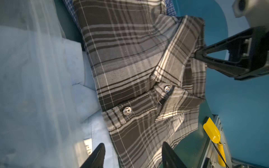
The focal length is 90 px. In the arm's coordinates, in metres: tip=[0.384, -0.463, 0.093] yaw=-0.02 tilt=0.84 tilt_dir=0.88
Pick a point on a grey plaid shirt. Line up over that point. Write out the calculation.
Grey plaid shirt: at (131, 58)
Going straight down, the gripper lands at: (113, 127)
Error right in the image ≈ 0.018 m
Error up in the image ≈ 0.097 m
Image right, in the arm's axes = (cos(yaw), sin(yaw)) = (cos(-0.02), sin(-0.02)) = (1.000, -0.020)
Image up, in the arm's axes = (-sin(yaw), cos(yaw)) = (0.020, 1.000)
Move = error right × image right + error up × image up = 0.018 × (1.000, -0.020) + 0.097 × (0.020, 1.000) = (0.020, 0.097) m
Target = tip + move = (0.384, -0.463) + (0.020, 0.097) = (0.404, -0.366) m
Distance to move = √(0.020² + 0.097²) = 0.099 m
Already lined up (within 0.02 m)? 0.099 ≥ 0.02, so no
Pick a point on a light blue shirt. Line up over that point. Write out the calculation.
Light blue shirt: at (87, 94)
Going straight down, the gripper lands at: (113, 127)
Error right in the image ≈ -0.034 m
Error up in the image ≈ 0.044 m
Image right, in the arm's axes = (cos(yaw), sin(yaw)) = (cos(-0.02), sin(-0.02)) = (1.000, -0.020)
Image up, in the arm's axes = (-sin(yaw), cos(yaw)) = (0.020, 1.000)
Move = error right × image right + error up × image up = -0.034 × (1.000, -0.020) + 0.044 × (0.020, 1.000) = (-0.033, 0.045) m
Target = tip + move = (0.384, -0.463) + (-0.033, 0.045) = (0.351, -0.418) m
Distance to move = √((-0.033)² + 0.045²) = 0.056 m
Already lined up (within 0.02 m)? 0.056 ≥ 0.02, so no
